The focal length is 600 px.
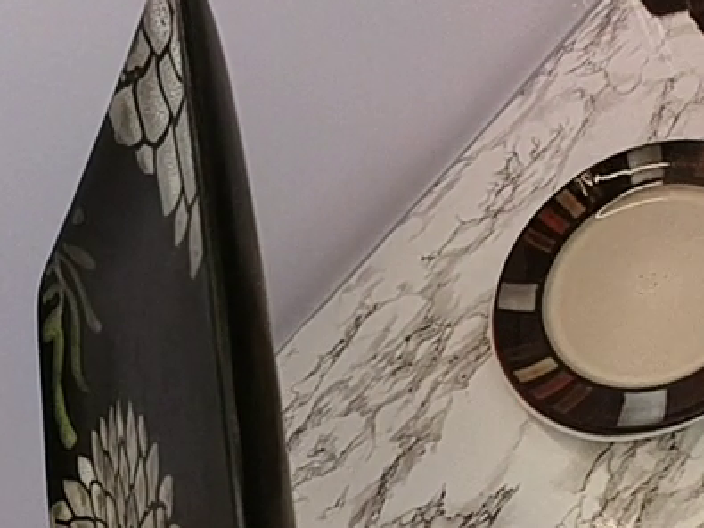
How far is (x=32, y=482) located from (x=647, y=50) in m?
0.824

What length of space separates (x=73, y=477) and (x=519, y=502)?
0.279m

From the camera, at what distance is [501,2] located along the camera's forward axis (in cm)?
63.9

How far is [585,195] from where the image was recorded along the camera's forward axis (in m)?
0.432

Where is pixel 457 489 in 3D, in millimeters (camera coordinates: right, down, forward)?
(76, 155, 396)

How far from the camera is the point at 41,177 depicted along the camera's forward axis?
498 mm

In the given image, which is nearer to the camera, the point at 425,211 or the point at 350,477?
the point at 350,477

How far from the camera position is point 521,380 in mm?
365

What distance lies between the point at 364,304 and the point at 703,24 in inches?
17.28

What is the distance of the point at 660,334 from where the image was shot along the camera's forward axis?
33.5 cm

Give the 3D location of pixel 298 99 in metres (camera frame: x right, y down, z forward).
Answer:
(-0.051, -0.164, 0.581)

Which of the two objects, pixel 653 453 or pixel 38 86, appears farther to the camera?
pixel 38 86

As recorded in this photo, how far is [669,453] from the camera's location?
31.6cm

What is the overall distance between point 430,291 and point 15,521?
21.66 inches

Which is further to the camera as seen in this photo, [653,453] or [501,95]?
[501,95]

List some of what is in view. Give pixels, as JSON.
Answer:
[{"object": "plate", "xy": [168, 405]}]

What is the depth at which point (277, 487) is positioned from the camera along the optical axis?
0.070 metres

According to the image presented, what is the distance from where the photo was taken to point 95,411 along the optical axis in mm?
178
